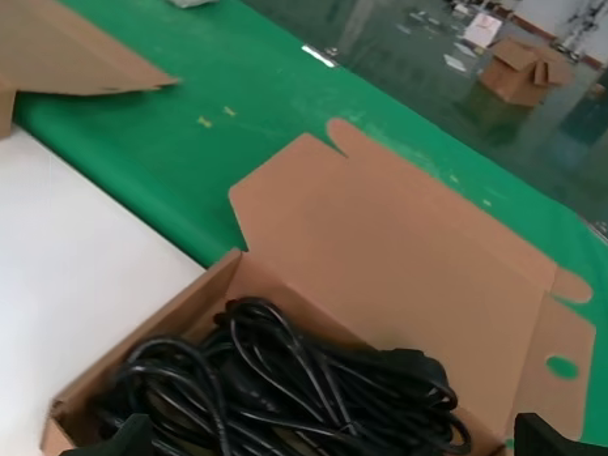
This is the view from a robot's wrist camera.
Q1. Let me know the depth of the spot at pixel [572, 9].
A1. Estimated at 6.081 m.

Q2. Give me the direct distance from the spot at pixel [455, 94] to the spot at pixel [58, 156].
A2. I'd say 3.441 m.

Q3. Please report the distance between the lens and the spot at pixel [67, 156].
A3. About 0.463 m from the camera.

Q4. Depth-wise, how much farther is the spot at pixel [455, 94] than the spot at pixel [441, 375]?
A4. Looks like 3.203 m.

